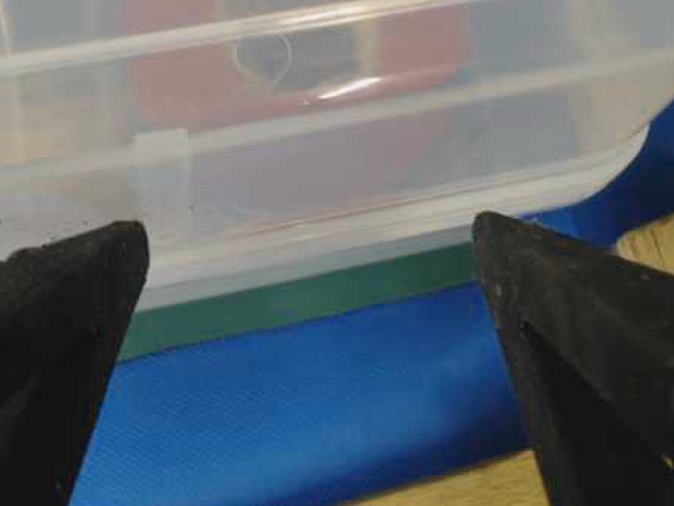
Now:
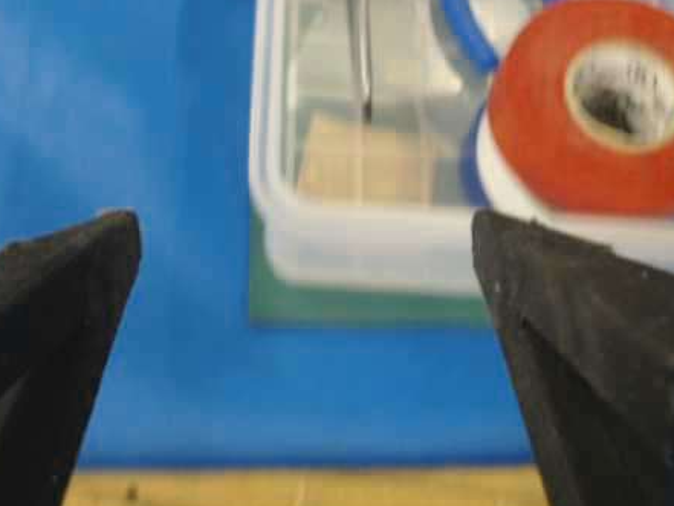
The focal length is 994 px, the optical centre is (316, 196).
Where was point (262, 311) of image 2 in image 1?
out of view
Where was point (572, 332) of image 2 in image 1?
on the gripper
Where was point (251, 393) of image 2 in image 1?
out of view
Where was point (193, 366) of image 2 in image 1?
out of view
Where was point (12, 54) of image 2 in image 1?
out of view
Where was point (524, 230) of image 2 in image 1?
on the gripper
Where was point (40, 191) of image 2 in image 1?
out of view
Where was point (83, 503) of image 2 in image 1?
out of view
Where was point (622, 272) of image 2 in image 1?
on the gripper
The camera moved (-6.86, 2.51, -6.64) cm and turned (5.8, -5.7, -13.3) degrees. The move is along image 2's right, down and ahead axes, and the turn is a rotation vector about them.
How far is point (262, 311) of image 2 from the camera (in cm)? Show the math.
Same point in image 1: out of view, so can't triangulate
Depth ≈ 34.2 cm
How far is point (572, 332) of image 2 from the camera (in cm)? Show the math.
Same point in image 1: it moves with the camera, so can't triangulate
Depth ≈ 11.6 cm
